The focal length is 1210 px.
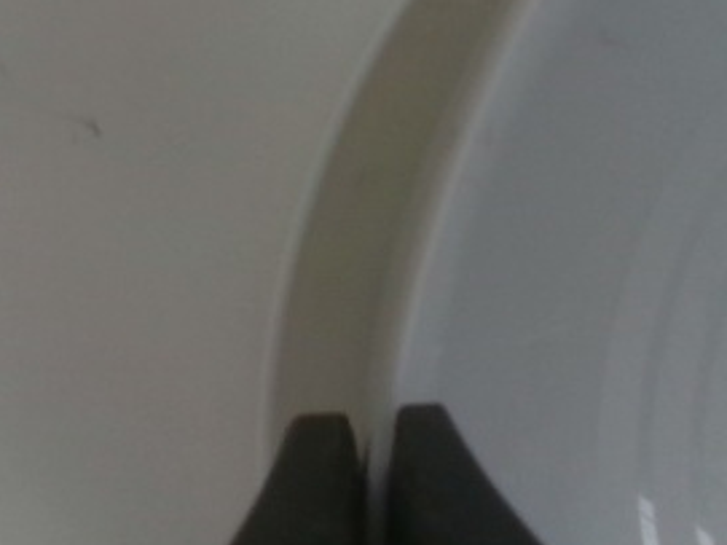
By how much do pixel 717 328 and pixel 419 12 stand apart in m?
0.06

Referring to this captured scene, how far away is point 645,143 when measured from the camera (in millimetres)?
125

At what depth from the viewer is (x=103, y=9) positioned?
15.5 cm

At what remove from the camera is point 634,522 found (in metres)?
0.13

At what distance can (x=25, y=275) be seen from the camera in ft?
0.51

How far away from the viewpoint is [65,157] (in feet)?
0.51

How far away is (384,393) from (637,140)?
4.7cm

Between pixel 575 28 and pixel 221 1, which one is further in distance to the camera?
pixel 221 1

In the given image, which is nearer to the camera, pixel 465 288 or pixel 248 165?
pixel 465 288

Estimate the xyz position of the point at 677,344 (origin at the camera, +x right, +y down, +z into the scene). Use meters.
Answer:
(0.033, 0.008, 0.130)

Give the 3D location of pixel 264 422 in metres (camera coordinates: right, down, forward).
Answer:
(-0.013, 0.020, 0.165)

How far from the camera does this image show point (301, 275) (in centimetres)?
16.6

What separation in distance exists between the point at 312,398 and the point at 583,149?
6.0cm

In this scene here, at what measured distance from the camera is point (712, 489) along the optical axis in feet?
0.44

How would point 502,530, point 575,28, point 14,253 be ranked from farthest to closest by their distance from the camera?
point 14,253 > point 575,28 > point 502,530

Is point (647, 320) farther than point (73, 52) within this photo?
No

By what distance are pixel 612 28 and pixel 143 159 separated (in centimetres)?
6.5

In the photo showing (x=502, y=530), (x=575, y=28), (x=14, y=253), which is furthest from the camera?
(x=14, y=253)

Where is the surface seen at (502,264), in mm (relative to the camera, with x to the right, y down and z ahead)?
(14, -1, 125)

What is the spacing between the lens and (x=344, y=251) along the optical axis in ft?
0.55

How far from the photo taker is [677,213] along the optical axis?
0.415 ft

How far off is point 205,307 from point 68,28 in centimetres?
4.0

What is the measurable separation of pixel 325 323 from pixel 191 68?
1.54 inches
